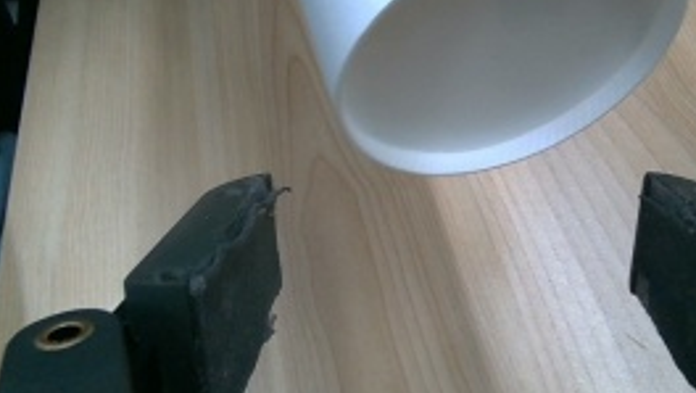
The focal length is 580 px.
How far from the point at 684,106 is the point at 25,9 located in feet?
1.144

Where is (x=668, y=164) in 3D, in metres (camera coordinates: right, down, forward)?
(0.115, -0.011, 0.194)

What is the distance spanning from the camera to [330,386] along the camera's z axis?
7.04 inches

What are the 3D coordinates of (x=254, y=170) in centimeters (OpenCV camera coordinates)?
(-3.6, -1.1, 23.1)

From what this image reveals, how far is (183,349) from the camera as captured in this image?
0.234 feet

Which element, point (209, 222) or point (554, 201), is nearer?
point (209, 222)

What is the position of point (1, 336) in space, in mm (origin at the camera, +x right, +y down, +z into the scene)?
(-120, 49, 214)

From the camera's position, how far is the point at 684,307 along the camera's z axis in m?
0.077

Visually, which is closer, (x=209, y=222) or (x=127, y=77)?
(x=209, y=222)

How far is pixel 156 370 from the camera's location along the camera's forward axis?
7.3cm

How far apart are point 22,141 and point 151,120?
0.059 m

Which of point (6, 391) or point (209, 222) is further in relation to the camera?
point (209, 222)

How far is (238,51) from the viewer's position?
27.0 centimetres

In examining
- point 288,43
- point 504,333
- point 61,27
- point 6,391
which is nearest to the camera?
point 6,391

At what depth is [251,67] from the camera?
263 mm

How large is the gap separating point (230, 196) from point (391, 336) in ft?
0.349

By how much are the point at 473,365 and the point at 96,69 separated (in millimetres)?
222

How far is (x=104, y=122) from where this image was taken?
263 mm

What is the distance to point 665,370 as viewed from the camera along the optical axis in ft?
0.522

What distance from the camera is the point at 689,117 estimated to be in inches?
7.96

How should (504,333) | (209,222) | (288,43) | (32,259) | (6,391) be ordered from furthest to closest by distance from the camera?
(288,43) > (32,259) > (504,333) > (209,222) > (6,391)
